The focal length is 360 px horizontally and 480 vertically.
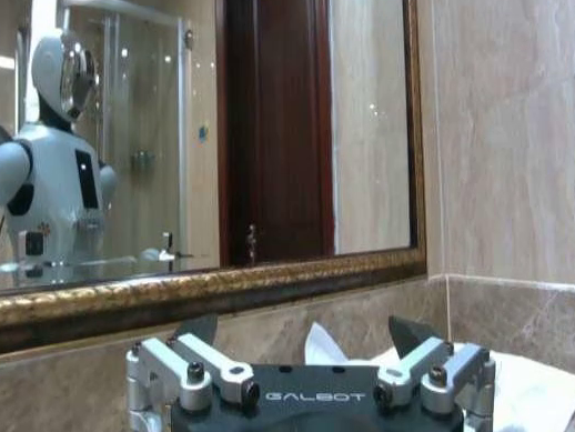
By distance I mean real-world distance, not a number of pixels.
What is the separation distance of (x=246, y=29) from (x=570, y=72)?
1345mm

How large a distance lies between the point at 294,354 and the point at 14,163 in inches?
30.94

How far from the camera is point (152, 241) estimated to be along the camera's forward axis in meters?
2.497

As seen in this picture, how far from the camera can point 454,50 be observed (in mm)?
835

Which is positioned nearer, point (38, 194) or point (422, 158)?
point (422, 158)

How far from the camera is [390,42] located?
38.80 inches

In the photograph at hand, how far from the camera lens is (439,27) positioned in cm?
86.7

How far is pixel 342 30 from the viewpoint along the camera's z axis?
1.108 metres

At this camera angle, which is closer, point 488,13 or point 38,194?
point 488,13

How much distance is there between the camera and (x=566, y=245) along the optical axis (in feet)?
2.157

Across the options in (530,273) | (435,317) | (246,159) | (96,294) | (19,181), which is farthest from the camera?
(246,159)

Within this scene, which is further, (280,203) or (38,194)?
(280,203)

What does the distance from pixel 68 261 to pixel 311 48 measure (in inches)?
37.34

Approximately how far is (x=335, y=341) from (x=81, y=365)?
38.0 cm

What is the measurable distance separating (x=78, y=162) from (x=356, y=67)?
832 mm

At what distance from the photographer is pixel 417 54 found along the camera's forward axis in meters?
0.783

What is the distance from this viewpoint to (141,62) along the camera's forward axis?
2170mm

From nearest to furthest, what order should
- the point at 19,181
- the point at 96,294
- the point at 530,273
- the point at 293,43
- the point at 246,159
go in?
the point at 96,294 → the point at 530,273 → the point at 19,181 → the point at 293,43 → the point at 246,159

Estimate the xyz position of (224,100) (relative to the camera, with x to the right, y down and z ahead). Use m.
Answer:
(-0.295, -0.408, 1.689)

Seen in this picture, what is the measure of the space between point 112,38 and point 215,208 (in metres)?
1.036

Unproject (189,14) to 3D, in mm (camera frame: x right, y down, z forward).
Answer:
(-562, -863, 2040)

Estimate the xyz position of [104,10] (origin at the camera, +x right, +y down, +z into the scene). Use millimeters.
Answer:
(-1016, -857, 1976)

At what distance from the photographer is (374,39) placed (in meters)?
1.019
